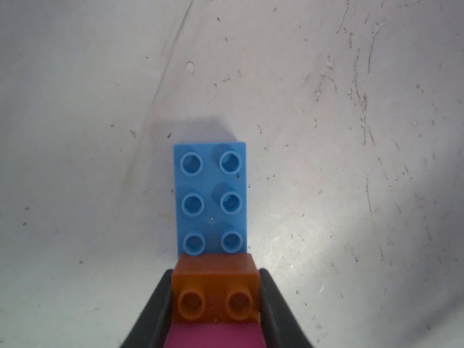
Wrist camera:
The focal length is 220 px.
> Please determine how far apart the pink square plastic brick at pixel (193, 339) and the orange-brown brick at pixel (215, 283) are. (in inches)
About 0.7 in apart.
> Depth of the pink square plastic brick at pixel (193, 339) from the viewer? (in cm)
The camera is 7.2 cm from the pink square plastic brick at pixel (193, 339).
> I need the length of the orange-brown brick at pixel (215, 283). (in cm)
I'd guess 3.1 cm.
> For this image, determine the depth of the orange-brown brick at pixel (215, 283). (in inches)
It's roughly 3.1 in from the lens.
